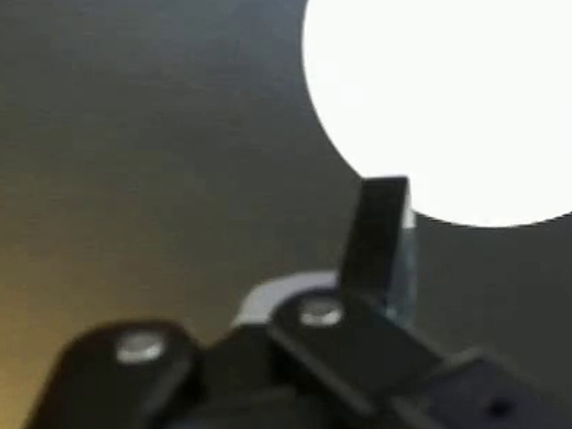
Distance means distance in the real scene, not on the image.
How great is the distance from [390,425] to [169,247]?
479mm

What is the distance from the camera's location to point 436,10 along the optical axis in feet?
1.575

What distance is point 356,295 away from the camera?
12.5 cm

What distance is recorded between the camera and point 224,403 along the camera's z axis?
11.6 cm

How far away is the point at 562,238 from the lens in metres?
0.528

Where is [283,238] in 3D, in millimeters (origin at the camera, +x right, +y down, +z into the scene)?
(0, 13, 556)

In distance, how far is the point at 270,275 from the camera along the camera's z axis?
0.566m

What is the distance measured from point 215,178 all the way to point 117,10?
0.098 m

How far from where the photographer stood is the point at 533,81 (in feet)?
1.598

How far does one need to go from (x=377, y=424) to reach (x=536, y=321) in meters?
0.472

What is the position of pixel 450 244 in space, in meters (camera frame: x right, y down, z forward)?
(0.087, 0.016, 0.540)

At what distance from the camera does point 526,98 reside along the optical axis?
0.491 metres

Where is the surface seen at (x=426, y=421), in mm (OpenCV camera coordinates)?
(13, 18, 92)

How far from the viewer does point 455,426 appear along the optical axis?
3.57 inches

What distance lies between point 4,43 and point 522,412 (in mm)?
481

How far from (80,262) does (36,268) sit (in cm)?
2.3

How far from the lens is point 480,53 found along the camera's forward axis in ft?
1.595
